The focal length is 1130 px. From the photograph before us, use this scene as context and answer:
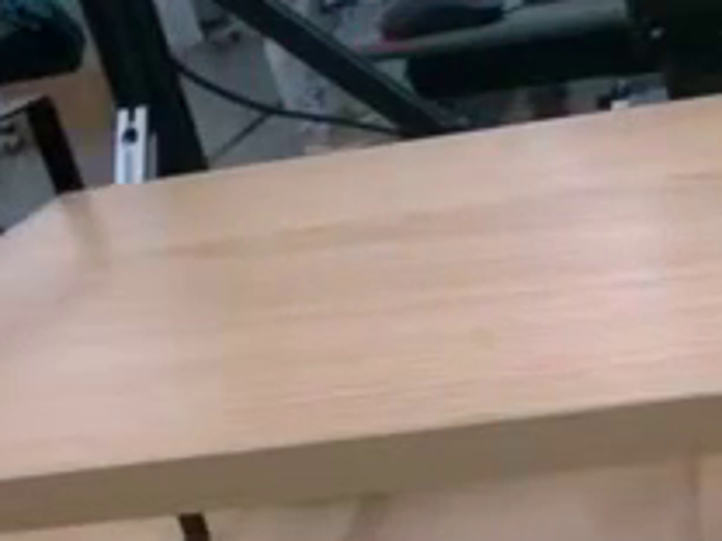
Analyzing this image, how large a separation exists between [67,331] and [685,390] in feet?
0.522

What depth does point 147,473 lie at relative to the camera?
20.4 centimetres

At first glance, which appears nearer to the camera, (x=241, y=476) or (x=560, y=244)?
(x=241, y=476)

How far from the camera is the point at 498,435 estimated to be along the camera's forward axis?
0.185 m

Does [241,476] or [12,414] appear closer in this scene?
[241,476]

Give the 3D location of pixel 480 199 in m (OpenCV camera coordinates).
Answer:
(0.033, -0.019, 0.306)

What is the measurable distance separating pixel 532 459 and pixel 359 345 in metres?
0.057

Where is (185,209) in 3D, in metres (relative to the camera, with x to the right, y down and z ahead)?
(-0.051, -0.017, 0.366)

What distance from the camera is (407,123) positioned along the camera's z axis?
0.791m

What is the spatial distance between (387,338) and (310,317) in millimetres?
26

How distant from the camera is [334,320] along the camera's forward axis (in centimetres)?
24.7

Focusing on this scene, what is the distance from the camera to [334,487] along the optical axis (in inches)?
7.65

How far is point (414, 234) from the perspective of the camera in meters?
0.293

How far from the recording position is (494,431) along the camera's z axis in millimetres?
185

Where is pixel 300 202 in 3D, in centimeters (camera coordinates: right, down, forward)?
(-1.6, -1.9, 34.5)

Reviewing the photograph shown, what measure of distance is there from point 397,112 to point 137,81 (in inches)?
6.61

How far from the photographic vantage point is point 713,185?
277 mm

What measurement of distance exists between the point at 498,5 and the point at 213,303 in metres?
0.900

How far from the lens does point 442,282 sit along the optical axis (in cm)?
25.2

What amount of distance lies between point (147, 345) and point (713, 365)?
0.422 ft
